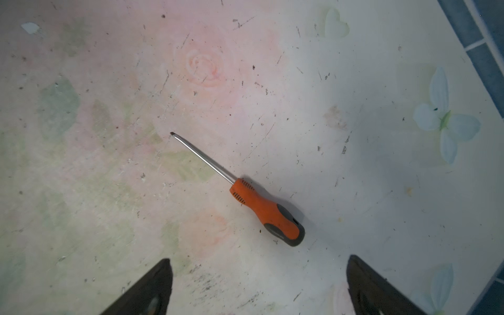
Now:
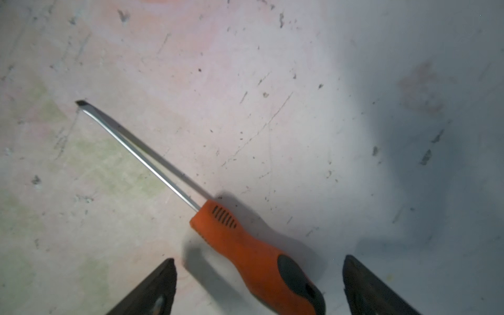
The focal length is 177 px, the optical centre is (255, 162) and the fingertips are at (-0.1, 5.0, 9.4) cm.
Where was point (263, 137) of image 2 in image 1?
[262, 145]
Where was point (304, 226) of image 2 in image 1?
[288, 191]
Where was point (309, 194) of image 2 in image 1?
[289, 173]
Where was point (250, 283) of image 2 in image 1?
[264, 218]
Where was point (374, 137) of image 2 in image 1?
[317, 141]
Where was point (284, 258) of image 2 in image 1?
[280, 205]
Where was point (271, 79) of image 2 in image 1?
[264, 117]
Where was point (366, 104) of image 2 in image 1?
[310, 126]
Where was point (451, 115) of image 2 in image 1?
[351, 129]
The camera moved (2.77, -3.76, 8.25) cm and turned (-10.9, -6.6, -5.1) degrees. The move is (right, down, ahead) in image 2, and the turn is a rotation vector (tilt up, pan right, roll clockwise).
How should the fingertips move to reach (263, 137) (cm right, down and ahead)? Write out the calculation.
Match in image 1: (262, 145)
Lens distortion: small
With the camera's turn undone = (262, 145) rotated by (10.9, 6.6, 5.1) degrees = (286, 111)
Disparity in y = 111 − 137 = -26 px
Pixels from centre = 111 − 162 = -51 px
Depth = (focal length × move down − pixels from centre × move ahead) ÷ disparity = (177 × (-3.76) − (-51) × 8.25) ÷ (-26) = (-665.52 − (-420.75)) ÷ (-26) = -244.77 ÷ (-26) = 9.4 cm
Right of the camera = (x − centre x) × depth ÷ focal length = (263 − 255) × 9.4 ÷ 177 = 0.4 cm
Down from the camera = (y − centre y) × depth ÷ focal length = (137 − 162) × 9.4 ÷ 177 = -1.3 cm
Offset = (right, down, depth) − fingertips = (0.4, -1.3, 9.4) − (-0.1, 5.0, 9.4) = (0.5, -6.3, 0.0) cm
Would the fingertips close on that exact spot? no
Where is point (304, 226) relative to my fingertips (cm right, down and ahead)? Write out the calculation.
Match in image 1: (288, 191)
Lens distortion: small
With the camera's turn undone = (288, 191) rotated by (10.9, 6.6, 5.1) degrees = (308, 161)
Disparity in y = 161 − 226 = -65 px
Pixels from centre = 161 − 162 = -1 px
Depth = (focal length × move down − pixels from centre × move ahead) ÷ disparity = (177 × (-3.76) − (-1) × 8.25) ÷ (-65) = (-665.52 − (-8.25)) ÷ (-65) = -657.27 ÷ (-65) = 10.1 cm
Right of the camera ≈ 2.8 cm
Down from the camera ≈ 3.4 cm
Offset = (right, down, depth) − fingertips = (2.8, 3.4, 10.1) − (-0.1, 5.0, 9.4) = (2.9, -1.6, 0.7) cm
Would the fingertips close on that exact spot? maybe
